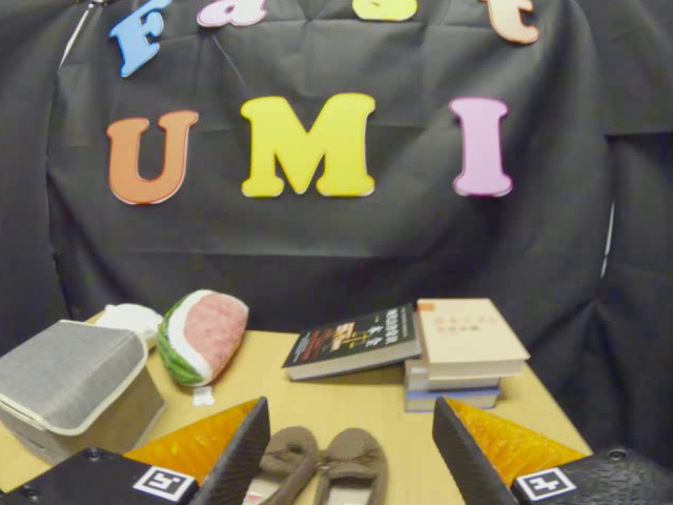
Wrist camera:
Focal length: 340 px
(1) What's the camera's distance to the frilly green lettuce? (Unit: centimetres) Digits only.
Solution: frilly green lettuce not visible
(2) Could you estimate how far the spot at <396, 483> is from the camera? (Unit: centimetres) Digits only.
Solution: 31.9
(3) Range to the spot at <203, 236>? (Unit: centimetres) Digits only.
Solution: 90.3
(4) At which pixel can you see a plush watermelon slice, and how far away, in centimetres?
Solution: <202, 336>, 57.2 cm
